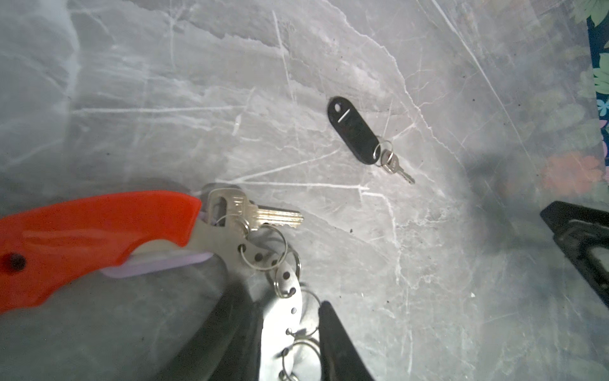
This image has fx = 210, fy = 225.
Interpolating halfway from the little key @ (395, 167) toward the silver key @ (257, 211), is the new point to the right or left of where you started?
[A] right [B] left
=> [B]
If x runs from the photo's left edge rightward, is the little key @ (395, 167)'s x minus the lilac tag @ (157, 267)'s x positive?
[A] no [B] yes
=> [B]
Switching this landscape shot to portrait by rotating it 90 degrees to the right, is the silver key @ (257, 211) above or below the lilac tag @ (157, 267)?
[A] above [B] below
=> [B]
